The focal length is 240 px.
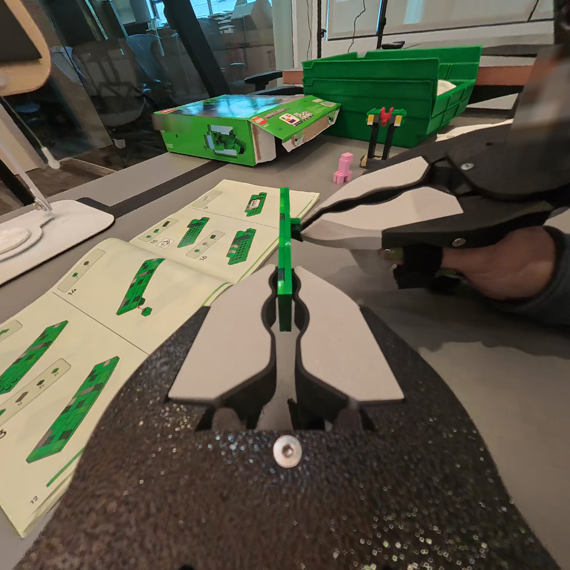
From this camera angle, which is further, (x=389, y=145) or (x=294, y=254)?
(x=389, y=145)

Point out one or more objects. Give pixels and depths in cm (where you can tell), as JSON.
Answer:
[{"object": "green box", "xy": [231, 129], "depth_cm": 42.4}, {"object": "small black build", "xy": [373, 142], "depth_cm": 38.4}, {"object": "small brick", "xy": [295, 228]}, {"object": "green bin", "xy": [401, 83], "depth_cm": 40.7}, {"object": "open instruction booklet", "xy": [154, 278], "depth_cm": 22.8}, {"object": "large green plate", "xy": [283, 246], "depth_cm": 12.5}]

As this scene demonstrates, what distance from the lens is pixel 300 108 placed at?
452 mm

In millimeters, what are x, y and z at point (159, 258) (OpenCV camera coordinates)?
(-131, -28, 250)

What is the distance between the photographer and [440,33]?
2.789 m

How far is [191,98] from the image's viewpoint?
2.999 m

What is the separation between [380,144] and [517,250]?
44.2 centimetres

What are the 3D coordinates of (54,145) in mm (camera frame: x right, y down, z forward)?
(-2678, -1625, 2782)

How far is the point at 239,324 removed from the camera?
0.087 metres

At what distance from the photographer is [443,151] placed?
158 millimetres

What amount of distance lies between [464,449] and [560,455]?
14.3cm

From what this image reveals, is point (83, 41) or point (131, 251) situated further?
point (83, 41)

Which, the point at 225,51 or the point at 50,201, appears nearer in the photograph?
the point at 50,201

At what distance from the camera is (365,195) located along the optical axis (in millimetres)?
160

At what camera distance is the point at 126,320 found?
0.206 meters

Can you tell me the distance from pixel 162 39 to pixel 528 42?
377.5cm

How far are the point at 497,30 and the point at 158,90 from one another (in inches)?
148.74

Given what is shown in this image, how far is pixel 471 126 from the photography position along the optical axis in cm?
46.5
